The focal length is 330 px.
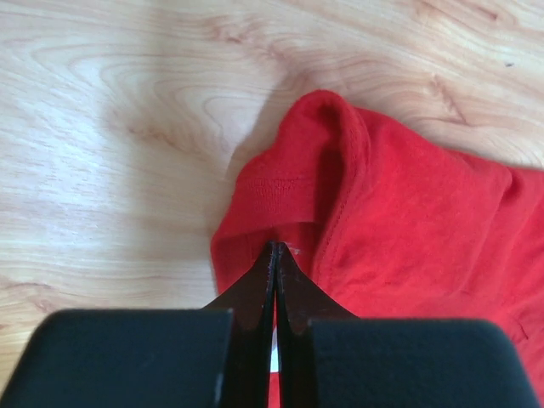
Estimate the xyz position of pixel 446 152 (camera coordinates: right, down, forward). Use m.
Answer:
(0.075, -0.024, 0.147)

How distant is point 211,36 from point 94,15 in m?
0.034

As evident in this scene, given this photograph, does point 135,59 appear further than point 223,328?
Yes

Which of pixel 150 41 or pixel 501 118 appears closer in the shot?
pixel 150 41

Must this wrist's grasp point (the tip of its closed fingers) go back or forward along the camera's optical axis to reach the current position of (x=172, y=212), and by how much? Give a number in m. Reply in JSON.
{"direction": "back", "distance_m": 0.020}

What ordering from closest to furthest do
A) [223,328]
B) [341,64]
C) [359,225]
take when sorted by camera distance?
[223,328] → [341,64] → [359,225]

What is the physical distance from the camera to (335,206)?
13.6 cm

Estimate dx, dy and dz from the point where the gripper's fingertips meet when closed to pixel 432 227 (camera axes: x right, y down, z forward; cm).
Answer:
(7.6, -1.0, 1.1)

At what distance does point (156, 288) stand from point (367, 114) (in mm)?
113

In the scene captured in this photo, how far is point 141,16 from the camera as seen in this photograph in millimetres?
99

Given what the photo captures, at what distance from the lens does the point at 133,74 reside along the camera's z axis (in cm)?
10.5

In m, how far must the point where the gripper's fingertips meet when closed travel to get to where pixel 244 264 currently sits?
0.016

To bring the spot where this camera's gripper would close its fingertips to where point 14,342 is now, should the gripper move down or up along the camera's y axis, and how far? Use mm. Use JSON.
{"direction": "down", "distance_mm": 34}

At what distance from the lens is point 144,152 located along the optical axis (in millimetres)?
117

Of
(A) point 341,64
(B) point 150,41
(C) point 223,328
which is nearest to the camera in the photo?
(C) point 223,328

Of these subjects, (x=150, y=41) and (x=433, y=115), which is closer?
(x=150, y=41)

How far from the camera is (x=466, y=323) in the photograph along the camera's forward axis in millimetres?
33

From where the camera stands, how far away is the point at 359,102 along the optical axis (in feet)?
0.443

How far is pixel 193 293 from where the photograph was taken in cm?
14.9

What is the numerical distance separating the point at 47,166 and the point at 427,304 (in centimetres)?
19.7

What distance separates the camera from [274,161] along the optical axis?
12.6 cm

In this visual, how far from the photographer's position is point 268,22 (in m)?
0.111

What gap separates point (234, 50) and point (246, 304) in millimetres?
83

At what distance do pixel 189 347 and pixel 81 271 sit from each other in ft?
0.388

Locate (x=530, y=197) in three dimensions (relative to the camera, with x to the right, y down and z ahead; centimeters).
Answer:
(13.9, -0.5, 18.0)

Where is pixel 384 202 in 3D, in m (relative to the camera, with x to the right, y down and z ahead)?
(0.047, -0.002, 0.146)

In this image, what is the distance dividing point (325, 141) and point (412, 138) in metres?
0.038
